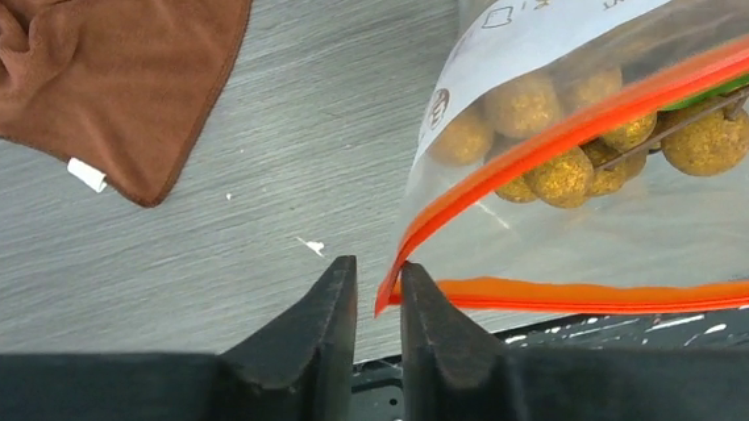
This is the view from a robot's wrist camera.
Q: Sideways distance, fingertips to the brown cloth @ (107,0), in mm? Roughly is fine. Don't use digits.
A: left: one hundred sixty-nine millimetres
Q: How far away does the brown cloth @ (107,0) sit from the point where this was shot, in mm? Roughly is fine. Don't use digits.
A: three hundred fifteen millimetres
